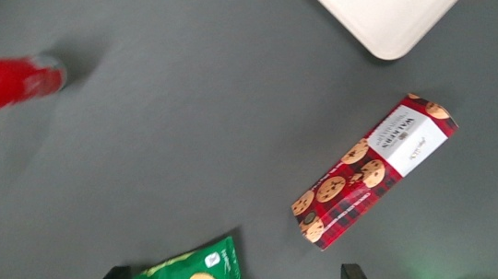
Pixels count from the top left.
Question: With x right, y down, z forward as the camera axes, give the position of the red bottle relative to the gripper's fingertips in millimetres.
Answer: -227, -119, 175

